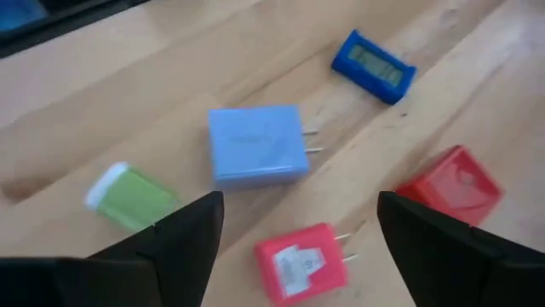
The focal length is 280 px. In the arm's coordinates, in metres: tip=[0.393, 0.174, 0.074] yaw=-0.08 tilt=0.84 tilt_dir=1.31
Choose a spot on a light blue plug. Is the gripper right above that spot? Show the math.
Light blue plug: pixel (255, 142)
Going straight down, the gripper lands at: (269, 232)
Offset right in the picture: about -0.014 m
Offset up in the picture: about 0.043 m
Picture right, in the arm's axes = (cos(yaw), sin(yaw)) = (cos(-0.08), sin(-0.08)) = (0.997, -0.080)
Picture up, in the arm's axes = (-sin(yaw), cos(yaw)) = (0.080, 0.997)
Move = offset right * picture right + offset up * picture up = -0.014 * (0.997, -0.080) + 0.043 * (0.080, 0.997) = (-0.011, 0.044) m
New position = tip + move = (0.393, 0.174) + (-0.011, 0.044) = (0.382, 0.218) m
Length of the move = sqrt((-0.011)^2 + 0.044^2) = 0.045 m
Lined up (within 0.02 m)? 0.045 >= 0.02, so no
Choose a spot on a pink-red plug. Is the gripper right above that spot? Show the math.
Pink-red plug: pixel (303, 261)
Going straight down, the gripper lands at: (269, 232)
Offset right in the picture: about 0.011 m
Offset up in the picture: about -0.019 m
Picture right, in the arm's axes = (cos(yaw), sin(yaw)) = (cos(-0.08), sin(-0.08)) = (0.997, -0.080)
Picture up, in the arm's axes = (-sin(yaw), cos(yaw)) = (0.080, 0.997)
Move = offset right * picture right + offset up * picture up = 0.011 * (0.997, -0.080) + (-0.019) * (0.080, 0.997) = (0.009, -0.020) m
New position = tip + move = (0.393, 0.174) + (0.009, -0.020) = (0.402, 0.154) m
Length of the move = sqrt(0.009^2 + (-0.020)^2) = 0.022 m
Lined up (within 0.02 m)? 0.022 >= 0.02, so no
